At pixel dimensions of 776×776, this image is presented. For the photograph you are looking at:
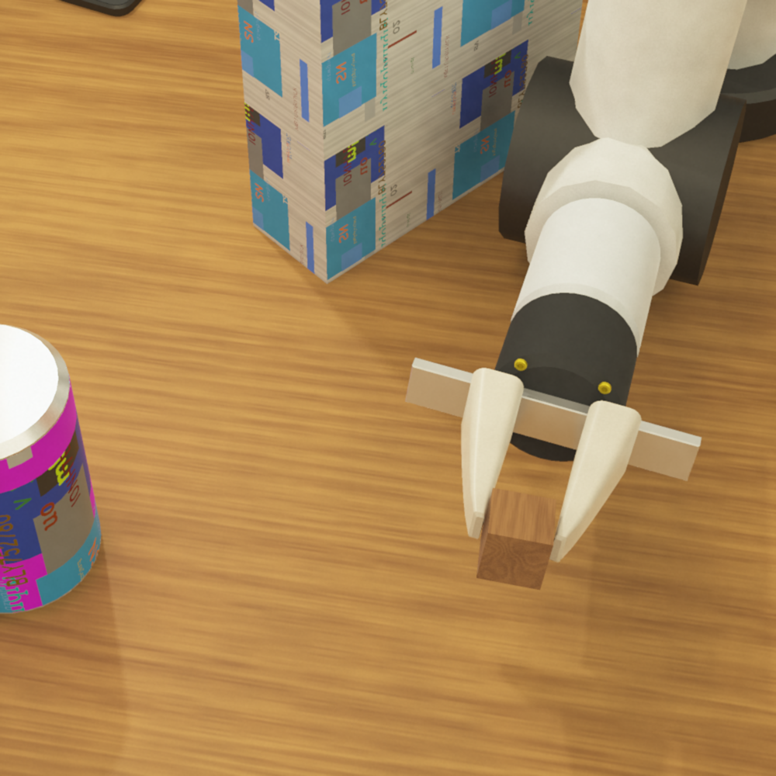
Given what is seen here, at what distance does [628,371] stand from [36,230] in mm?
350

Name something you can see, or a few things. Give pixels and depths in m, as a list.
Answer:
- cube [517, 538]: 0.581 m

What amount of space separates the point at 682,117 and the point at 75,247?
1.043 ft

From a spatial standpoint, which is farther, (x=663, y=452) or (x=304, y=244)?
(x=304, y=244)

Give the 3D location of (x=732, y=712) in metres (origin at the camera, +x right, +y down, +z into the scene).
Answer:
(0.142, 0.134, 0.672)

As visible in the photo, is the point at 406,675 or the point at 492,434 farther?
the point at 406,675

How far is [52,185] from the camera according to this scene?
879 millimetres

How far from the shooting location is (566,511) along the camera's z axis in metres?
0.600

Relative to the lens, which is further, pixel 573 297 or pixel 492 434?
pixel 573 297

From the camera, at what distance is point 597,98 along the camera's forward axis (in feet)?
2.463

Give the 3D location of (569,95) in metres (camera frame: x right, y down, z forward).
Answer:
(0.085, -0.138, 0.767)

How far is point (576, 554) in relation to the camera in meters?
0.723

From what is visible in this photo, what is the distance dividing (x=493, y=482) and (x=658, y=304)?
0.251 m

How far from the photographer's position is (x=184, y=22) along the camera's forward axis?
974mm

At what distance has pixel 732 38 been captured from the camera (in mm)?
737

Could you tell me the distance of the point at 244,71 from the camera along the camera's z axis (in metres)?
0.781

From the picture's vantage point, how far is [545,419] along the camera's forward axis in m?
0.648

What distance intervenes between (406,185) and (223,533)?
21.3cm
